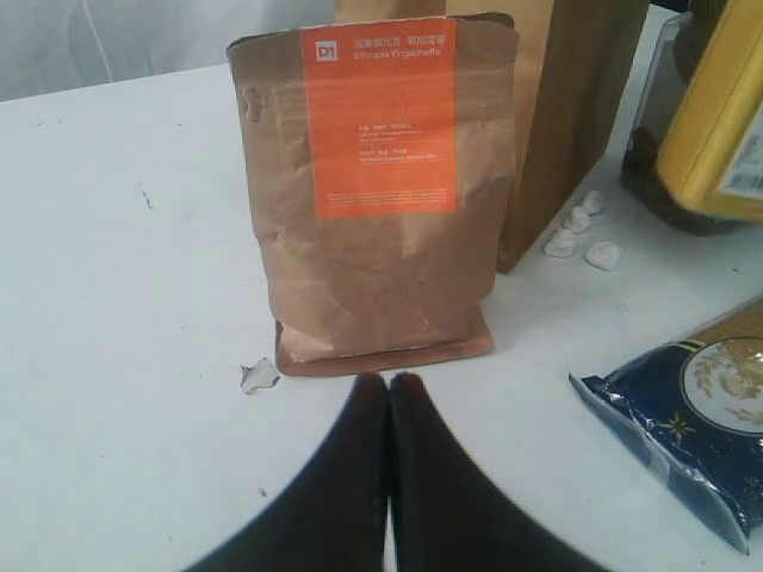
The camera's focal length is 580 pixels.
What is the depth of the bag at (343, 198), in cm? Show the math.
Actual size ~ 12.5 cm
Edge pixels: (252, 209), (512, 179)
Apparent size = sqrt((512 - 252)**2 + (209 - 179)**2) = 262 px
Depth = focal length * actual size / apparent size = 580 * 12.5 / 262 = 27.7 cm
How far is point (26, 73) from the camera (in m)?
0.690
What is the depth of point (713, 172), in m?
0.312
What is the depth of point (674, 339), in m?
0.348
